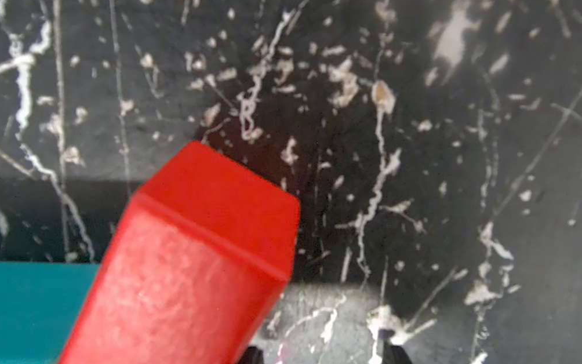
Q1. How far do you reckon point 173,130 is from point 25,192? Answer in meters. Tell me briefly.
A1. Roughly 0.04m in a straight line.

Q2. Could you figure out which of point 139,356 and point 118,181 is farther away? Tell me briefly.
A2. Looks like point 118,181.

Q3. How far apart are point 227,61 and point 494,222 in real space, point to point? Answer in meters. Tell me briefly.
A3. I'd say 0.07m.

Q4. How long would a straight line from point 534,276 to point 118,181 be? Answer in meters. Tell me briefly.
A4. The distance is about 0.10m.

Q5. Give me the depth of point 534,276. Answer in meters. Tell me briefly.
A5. 0.10m.

